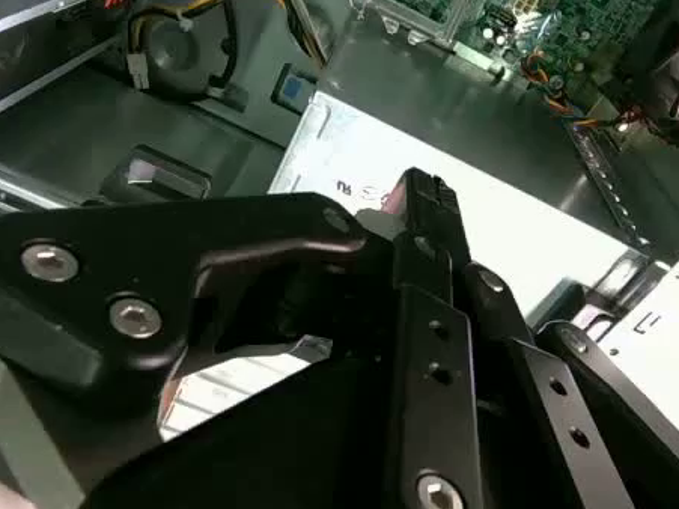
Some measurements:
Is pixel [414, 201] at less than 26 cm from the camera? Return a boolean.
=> True
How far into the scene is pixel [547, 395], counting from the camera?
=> About 8.8 cm.
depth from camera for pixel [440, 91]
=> About 25.8 cm.
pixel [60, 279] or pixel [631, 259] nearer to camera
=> Pixel [60, 279].
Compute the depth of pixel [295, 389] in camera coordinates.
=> About 8.2 cm.
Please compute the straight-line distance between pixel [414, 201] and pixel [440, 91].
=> About 13.1 cm.
